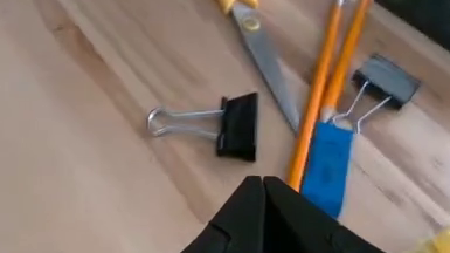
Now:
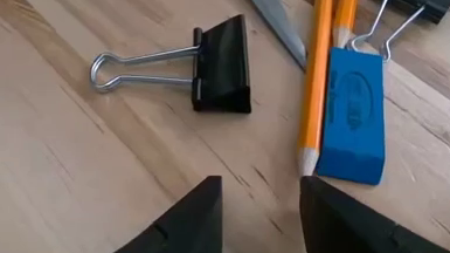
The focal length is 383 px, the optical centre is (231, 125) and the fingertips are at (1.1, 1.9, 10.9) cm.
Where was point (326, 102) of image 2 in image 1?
[308, 160]
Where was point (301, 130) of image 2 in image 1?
[287, 179]
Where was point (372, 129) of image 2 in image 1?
[337, 183]
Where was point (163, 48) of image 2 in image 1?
[199, 108]
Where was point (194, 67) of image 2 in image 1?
[219, 125]
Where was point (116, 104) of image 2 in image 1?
[164, 145]
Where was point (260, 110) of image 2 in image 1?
[261, 161]
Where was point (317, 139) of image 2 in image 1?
[297, 186]
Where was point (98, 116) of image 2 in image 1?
[152, 153]
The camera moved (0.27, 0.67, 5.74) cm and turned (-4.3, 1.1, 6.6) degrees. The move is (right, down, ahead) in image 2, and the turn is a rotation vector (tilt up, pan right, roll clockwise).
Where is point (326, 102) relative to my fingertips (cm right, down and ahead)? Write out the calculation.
Match in image 1: (308, 160)
Lens distortion: small
With the camera's turn undone = (308, 160) rotated by (4.3, -1.1, -6.6) degrees = (302, 123)
Shift in x = 302 - 326 = -24 px
Pixels from centre = 302 - 231 = 71 px
Depth = (focal length * move right - pixels from centre * move ahead) / shift = (383 * 0.27 - 71 * 5.74) / (-24) = (103.41 - 407.54) / (-24) = -304.13 / (-24) = 12.7 cm
Right of the camera = (x - centre x) * depth / focal length = (326 - 231) * 12.7 / 383 = 3.2 cm
Down from the camera = (y - centre y) * depth / focal length = (102 - 125) * 12.7 / 383 = -0.8 cm
Offset = (right, down, depth) - fingertips = (3.2, -0.8, 12.7) - (1.1, 1.9, 10.9) = (2.1, -2.7, 1.8) cm
Between the fingers? no
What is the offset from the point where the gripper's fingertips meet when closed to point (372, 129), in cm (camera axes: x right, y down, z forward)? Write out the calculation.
Match in image 1: (337, 183)
Lens distortion: small
With the camera's turn undone = (337, 183) rotated by (4.3, -1.1, -6.6) degrees = (333, 142)
Shift in x = 333 - 372 = -39 px
Pixels from centre = 333 - 231 = 102 px
Depth = (focal length * move right - pixels from centre * move ahead) / shift = (383 * 0.27 - 102 * 5.74) / (-39) = (103.41 - 585.48) / (-39) = -482.07 / (-39) = 12.4 cm
Right of the camera = (x - centre x) * depth / focal length = (372 - 231) * 12.4 / 383 = 4.6 cm
Down from the camera = (y - centre y) * depth / focal length = (129 - 125) * 12.4 / 383 = 0.1 cm
Offset = (right, down, depth) - fingertips = (4.6, 0.1, 12.4) - (1.1, 1.9, 10.9) = (3.5, -1.8, 1.5) cm
Between the fingers? no
